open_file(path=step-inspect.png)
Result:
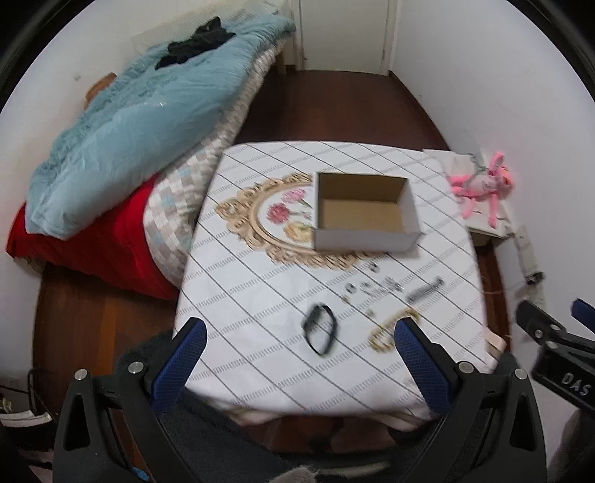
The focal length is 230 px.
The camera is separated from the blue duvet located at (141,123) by 37 centimetres.
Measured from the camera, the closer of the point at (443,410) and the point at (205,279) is the point at (443,410).
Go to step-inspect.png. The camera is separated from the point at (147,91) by 65 centimetres.
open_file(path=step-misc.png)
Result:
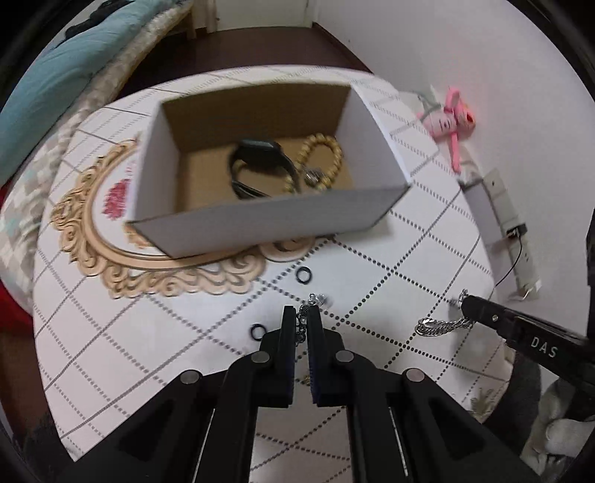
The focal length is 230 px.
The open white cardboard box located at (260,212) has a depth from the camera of 13 centimetres.
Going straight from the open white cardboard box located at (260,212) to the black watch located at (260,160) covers 8 centimetres.
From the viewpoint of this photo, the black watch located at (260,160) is 19 centimetres away.
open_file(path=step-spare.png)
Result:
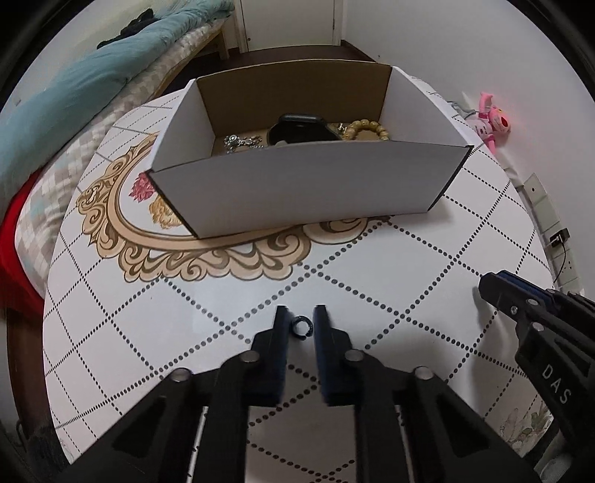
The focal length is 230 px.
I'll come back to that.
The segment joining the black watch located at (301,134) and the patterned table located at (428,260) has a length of 14 centimetres.
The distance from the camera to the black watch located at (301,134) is 17 centimetres.
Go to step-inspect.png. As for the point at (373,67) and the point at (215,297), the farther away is the point at (373,67).
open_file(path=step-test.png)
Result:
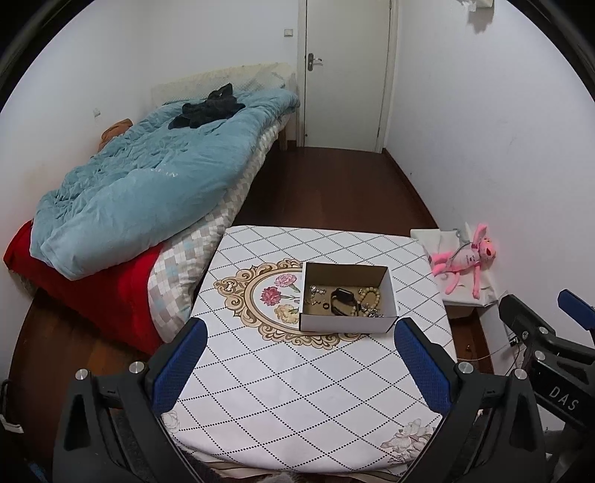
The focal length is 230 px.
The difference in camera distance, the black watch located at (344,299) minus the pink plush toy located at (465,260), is -33 centimetres.
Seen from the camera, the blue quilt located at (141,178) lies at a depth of 49 centimetres.
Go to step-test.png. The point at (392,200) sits 159 centimetres from the camera.
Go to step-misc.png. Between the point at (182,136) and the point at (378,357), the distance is 27 centimetres.
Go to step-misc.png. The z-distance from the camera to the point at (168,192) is 17 centimetres.
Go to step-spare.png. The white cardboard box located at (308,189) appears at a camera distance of 12 centimetres.
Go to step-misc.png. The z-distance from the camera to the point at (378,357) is 17 centimetres.
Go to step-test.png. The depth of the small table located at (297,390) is 34 centimetres.
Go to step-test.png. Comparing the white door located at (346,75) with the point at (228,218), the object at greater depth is the white door located at (346,75).
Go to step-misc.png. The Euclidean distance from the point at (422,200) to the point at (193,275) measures 24 centimetres.
